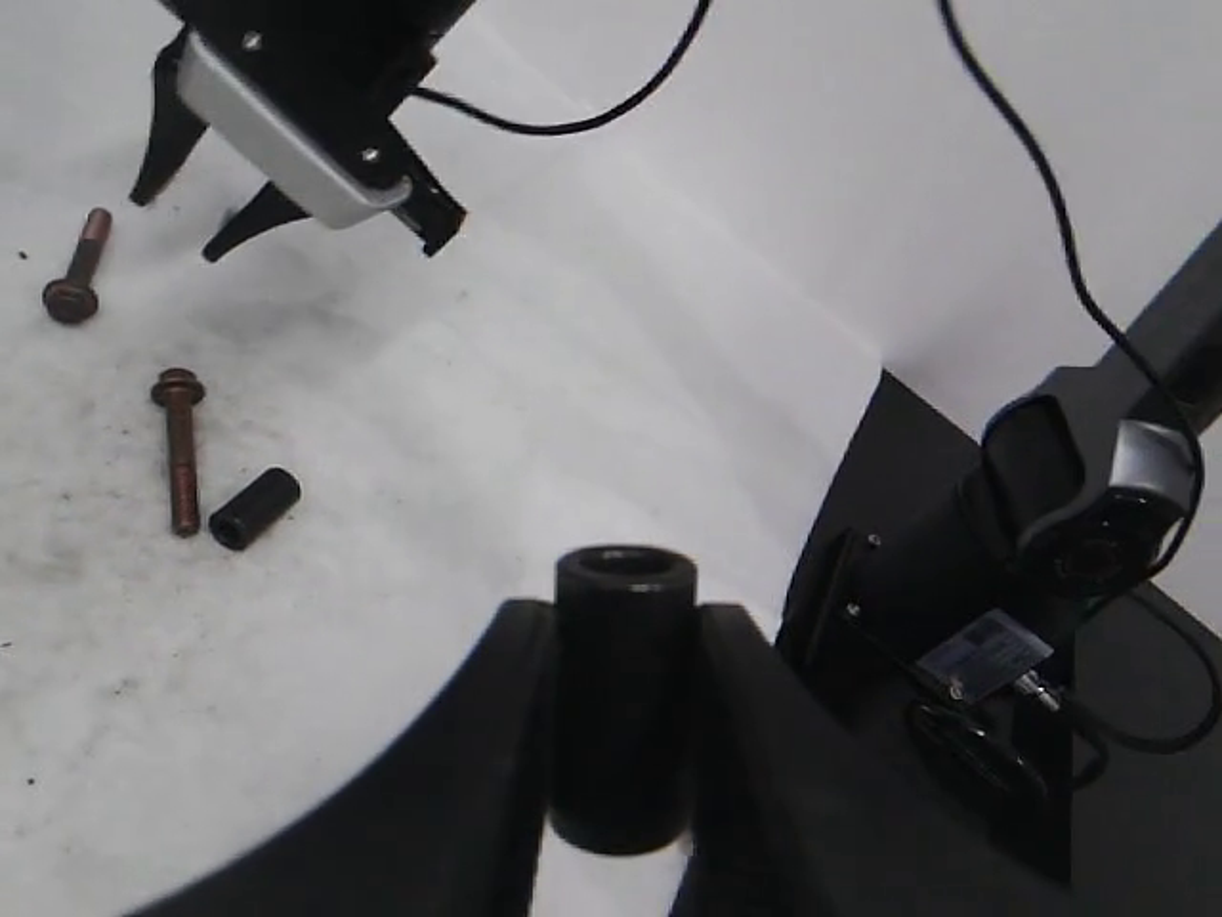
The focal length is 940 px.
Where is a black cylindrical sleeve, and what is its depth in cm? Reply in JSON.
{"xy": [625, 709], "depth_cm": 10.7}
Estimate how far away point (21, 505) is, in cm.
33.5
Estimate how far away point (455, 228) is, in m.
0.399
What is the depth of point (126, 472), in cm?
36.4
